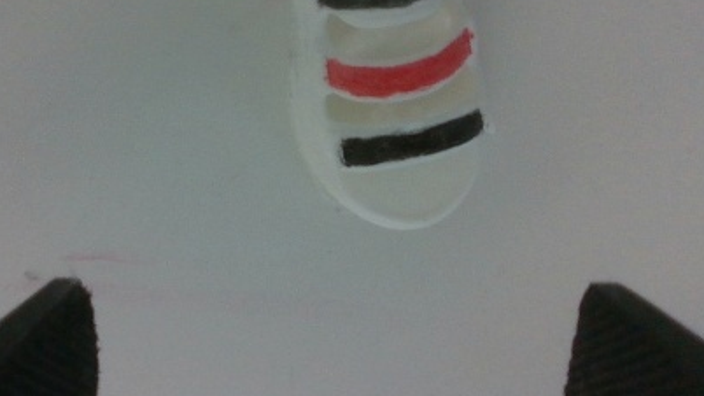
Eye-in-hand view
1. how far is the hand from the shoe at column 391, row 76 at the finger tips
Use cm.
12.2
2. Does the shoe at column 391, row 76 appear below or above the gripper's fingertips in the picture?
above
